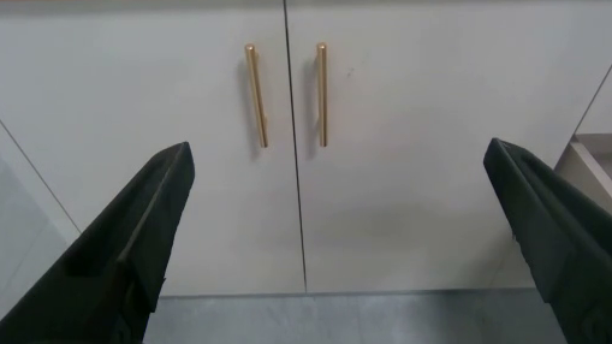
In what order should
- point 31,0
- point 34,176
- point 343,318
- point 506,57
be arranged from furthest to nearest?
point 343,318 → point 34,176 → point 506,57 → point 31,0

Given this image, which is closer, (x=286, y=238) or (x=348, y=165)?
(x=348, y=165)

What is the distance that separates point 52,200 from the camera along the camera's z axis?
60.7 cm

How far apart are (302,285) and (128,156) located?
45.1 centimetres

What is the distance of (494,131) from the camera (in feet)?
1.797

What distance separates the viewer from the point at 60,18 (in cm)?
41.3

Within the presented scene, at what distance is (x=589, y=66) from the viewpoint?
478 mm

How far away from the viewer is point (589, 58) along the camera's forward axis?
0.470 metres

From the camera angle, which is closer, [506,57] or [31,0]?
[31,0]

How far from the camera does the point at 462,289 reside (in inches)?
34.00

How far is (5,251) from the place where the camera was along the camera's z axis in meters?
0.558

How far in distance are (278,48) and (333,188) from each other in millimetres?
250

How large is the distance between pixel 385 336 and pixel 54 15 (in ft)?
2.784

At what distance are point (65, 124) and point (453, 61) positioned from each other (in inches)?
19.50

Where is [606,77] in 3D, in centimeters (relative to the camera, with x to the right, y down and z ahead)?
(38.5, -12.1, 49.2)

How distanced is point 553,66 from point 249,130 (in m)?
0.393

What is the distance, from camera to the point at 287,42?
1.466ft

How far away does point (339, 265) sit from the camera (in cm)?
78.2

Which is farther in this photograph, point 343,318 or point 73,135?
point 343,318

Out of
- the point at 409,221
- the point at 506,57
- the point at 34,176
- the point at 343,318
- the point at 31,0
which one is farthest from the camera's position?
the point at 343,318

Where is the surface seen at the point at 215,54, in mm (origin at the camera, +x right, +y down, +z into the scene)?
(-103, -134, 449)

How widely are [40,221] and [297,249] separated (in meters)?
0.424

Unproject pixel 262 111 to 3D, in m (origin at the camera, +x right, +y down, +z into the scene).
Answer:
(-0.052, -0.073, 0.469)
